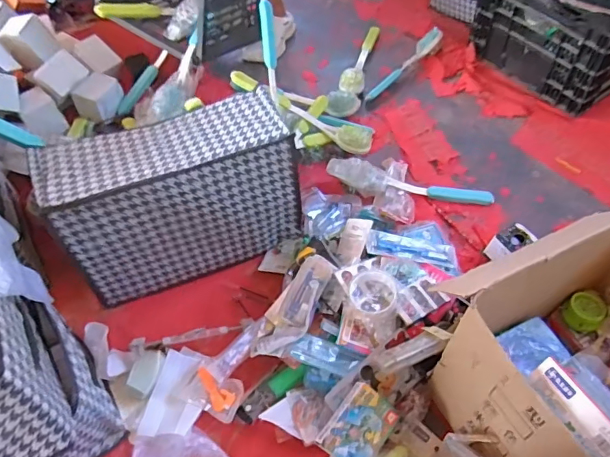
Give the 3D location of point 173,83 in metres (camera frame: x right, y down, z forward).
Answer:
(-0.307, -0.342, 1.235)

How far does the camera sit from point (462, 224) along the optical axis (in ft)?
3.487

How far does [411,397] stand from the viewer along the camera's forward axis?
778mm

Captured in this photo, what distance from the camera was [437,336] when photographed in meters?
0.773

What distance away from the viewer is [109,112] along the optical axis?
1.283 metres

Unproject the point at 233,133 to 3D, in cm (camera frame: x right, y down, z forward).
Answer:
(-12.1, -16.2, 88.1)

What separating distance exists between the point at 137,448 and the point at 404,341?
0.461 metres

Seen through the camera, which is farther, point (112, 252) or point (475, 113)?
point (475, 113)

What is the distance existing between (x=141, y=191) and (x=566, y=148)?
39.72 inches

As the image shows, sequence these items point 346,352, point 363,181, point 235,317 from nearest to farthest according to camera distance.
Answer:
1. point 346,352
2. point 235,317
3. point 363,181

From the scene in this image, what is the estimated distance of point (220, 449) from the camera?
0.779 meters

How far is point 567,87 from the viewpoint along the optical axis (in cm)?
122.7

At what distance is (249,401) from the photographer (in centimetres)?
81.3

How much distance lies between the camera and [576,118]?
1.250 metres

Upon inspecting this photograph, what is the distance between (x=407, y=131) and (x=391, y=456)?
0.827 m

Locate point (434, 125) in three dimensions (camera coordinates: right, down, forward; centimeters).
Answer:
(33.9, -26.7, 127.4)

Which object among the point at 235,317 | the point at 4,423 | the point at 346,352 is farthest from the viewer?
the point at 235,317

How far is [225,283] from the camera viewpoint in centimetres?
99.8

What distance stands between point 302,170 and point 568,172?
65.4 cm

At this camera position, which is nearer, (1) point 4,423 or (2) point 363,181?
(1) point 4,423

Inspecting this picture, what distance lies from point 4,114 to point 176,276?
582mm

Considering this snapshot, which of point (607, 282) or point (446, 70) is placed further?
point (446, 70)

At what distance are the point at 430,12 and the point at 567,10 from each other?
0.514 meters
